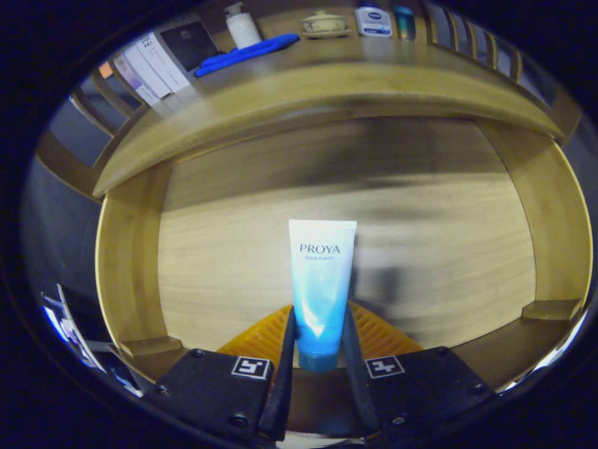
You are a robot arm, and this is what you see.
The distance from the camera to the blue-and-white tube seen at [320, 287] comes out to 0.119 m.
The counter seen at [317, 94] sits 0.092 m from the camera.
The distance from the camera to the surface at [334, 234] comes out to 0.117 m.
